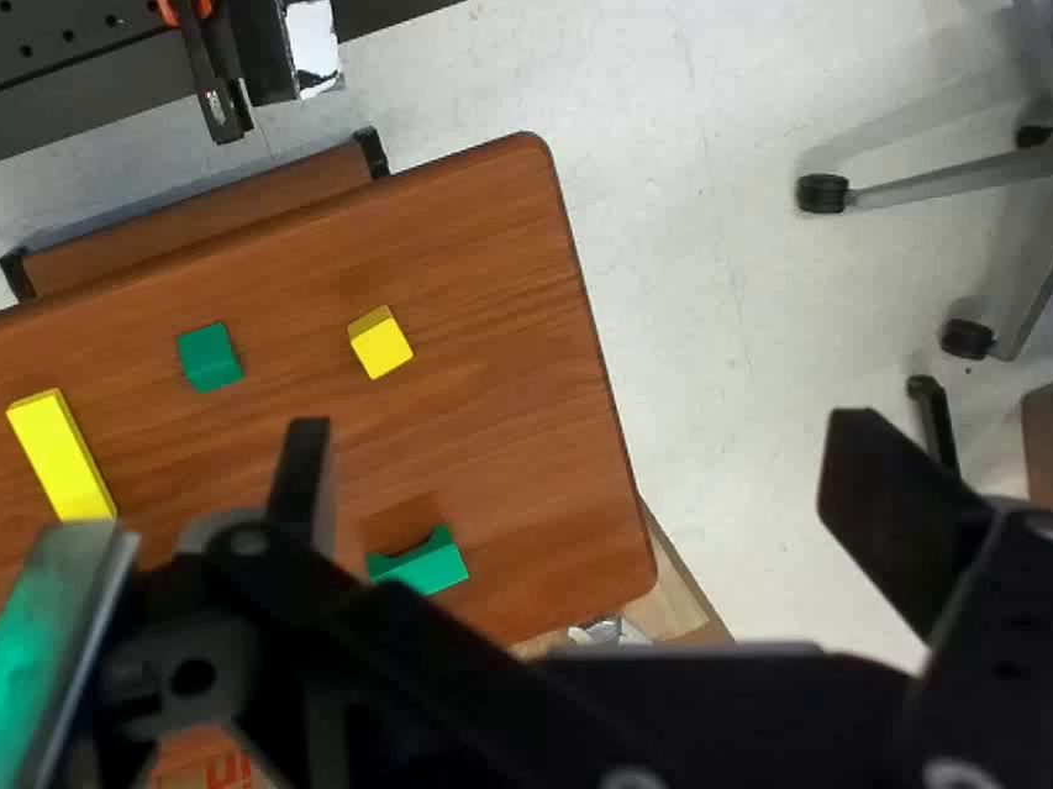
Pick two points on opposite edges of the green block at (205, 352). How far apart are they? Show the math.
Actual size ≈ 3.6 cm
Edge pixels: (197, 330), (219, 386)
Apparent size = √((219 - 197)² + (386 - 330)²) = 60 px
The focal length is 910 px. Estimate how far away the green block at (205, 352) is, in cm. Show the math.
Distance = focal length · actual size / apparent size = 910 · 3.6 / 60 = 54.6 cm
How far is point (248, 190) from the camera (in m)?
1.207
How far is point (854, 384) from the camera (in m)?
1.579
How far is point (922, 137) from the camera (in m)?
1.439
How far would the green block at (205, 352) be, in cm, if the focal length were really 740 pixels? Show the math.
Distance = focal length · actual size / apparent size = 740 · 3.6 / 60 = 44.4 cm
